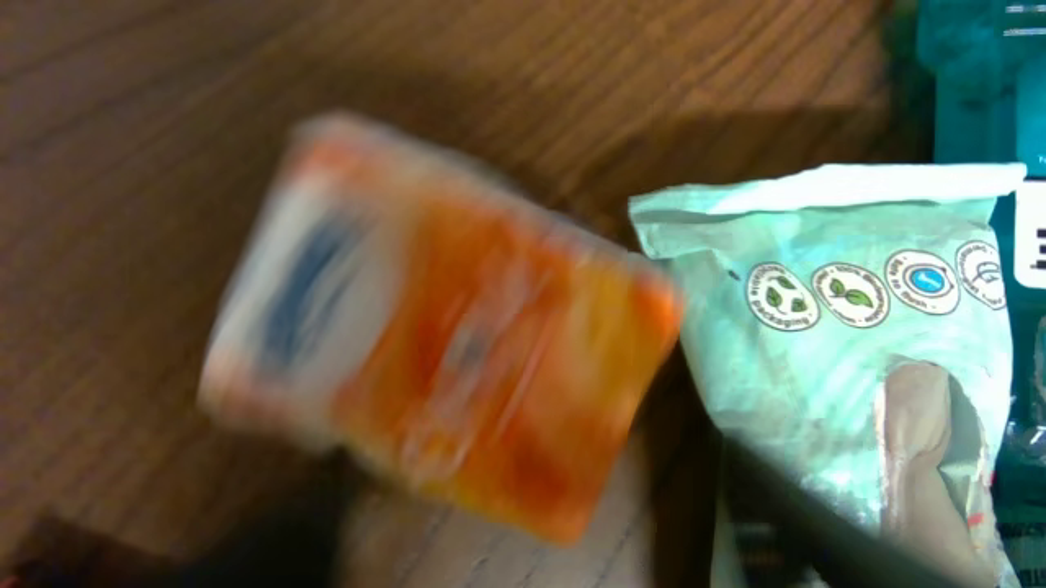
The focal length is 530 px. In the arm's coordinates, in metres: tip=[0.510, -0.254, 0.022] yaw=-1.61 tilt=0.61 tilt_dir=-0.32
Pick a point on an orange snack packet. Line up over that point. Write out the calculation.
Orange snack packet: pixel (445, 337)
Where the gripper would land: (517, 486)
Offset right in the image ≈ -0.014 m
Offset up in the image ≈ 0.025 m
Image right, in the arm's axes = (cos(yaw), sin(yaw)) = (cos(-1.61), sin(-1.61)) = (-0.039, -0.999)
Image up, in the arm's axes = (-sin(yaw), cos(yaw)) = (0.999, -0.039)
Move = offset right × image right + offset up × image up = -0.014 × (-0.039, -0.999) + 0.025 × (0.999, -0.039) = (0.026, 0.013) m
Target = tip + move = (0.510, -0.254) + (0.026, 0.013) = (0.536, -0.241) m
Distance to move = √(0.026² + 0.013²) = 0.029 m
Lined up before moving (within 0.02 m)? 0.029 ≥ 0.02, so no
